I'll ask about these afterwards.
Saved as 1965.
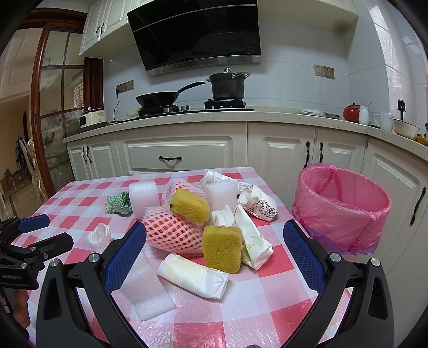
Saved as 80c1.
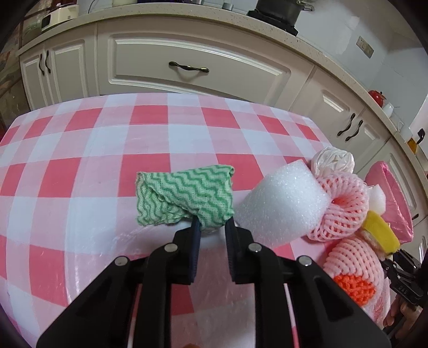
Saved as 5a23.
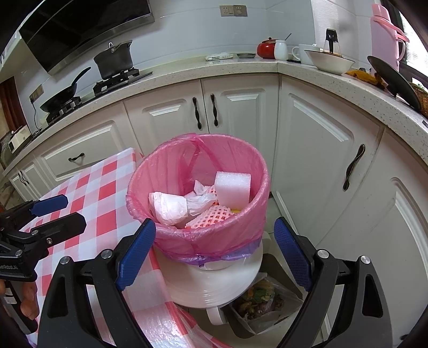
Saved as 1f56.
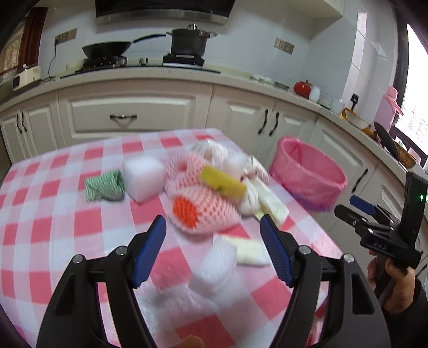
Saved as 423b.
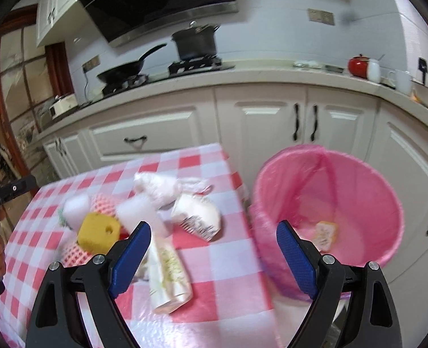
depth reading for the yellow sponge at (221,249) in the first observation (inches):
7.6
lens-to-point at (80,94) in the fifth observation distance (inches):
47.4
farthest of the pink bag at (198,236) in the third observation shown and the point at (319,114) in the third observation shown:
point at (319,114) in the third observation shown
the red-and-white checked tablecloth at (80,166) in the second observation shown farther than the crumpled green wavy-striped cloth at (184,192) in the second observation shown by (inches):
1.0
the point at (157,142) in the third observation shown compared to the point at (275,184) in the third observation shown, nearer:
point at (157,142) in the third observation shown
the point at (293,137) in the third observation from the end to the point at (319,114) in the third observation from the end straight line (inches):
7.4
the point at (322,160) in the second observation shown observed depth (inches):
8.4
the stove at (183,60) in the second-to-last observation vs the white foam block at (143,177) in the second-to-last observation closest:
white foam block
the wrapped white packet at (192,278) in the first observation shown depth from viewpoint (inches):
6.8
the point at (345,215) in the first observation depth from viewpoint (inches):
7.8
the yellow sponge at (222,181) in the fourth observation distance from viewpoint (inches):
8.7
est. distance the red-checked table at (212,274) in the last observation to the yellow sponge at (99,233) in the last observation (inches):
6.2
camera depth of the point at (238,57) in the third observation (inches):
33.2
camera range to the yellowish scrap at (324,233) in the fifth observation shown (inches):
12.2
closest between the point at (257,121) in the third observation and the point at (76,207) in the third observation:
point at (76,207) in the third observation
